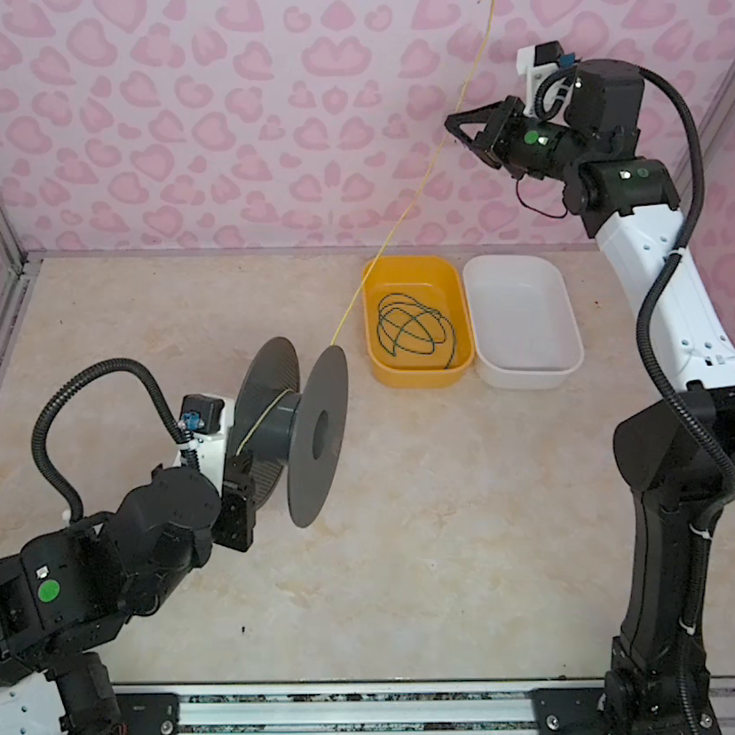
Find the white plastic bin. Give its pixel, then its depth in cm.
(517, 302), 118.6 cm
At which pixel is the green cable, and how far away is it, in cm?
(407, 323), 110.8 cm
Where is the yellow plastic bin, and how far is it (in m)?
(418, 329), 1.118 m
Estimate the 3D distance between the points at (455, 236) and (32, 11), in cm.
79.0
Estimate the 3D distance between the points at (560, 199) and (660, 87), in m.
0.47
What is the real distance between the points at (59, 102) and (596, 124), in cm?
77.6
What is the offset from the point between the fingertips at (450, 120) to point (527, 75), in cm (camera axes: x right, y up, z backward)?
7.0, 2.9, 7.4
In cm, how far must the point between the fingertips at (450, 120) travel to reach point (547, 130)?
13.7
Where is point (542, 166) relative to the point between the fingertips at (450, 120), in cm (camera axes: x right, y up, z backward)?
7.8, -7.9, 10.1
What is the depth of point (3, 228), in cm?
119.4
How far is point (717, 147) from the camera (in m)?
1.06
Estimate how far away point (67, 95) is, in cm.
102.6
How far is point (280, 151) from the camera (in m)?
1.10
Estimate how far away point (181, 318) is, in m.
1.15
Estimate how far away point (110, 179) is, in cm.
114.3
